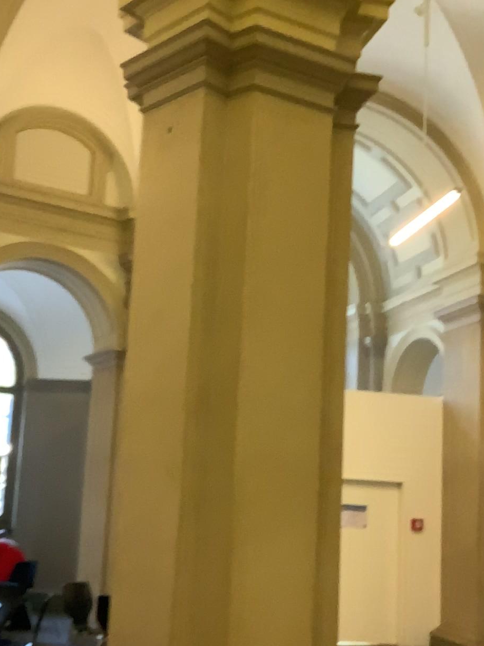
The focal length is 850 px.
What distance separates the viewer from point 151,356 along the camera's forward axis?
4658mm

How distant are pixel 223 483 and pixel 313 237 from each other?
151 centimetres

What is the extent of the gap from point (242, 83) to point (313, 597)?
115 inches

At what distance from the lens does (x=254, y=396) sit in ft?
15.0

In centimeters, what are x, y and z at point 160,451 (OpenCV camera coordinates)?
(-44, 69, 451)

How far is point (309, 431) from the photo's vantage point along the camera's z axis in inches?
190

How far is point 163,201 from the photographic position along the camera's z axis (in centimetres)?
481

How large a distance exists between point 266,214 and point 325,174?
523 millimetres

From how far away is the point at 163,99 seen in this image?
488 centimetres

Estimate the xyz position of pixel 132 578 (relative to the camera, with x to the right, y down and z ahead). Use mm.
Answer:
(-584, 1359, 4443)

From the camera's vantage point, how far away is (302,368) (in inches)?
190

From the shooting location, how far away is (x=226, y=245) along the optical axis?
4683mm

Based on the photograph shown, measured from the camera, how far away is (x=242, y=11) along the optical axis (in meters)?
4.94

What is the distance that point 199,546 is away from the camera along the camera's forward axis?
441cm

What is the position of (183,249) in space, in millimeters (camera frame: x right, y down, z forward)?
(-320, -398, 4647)
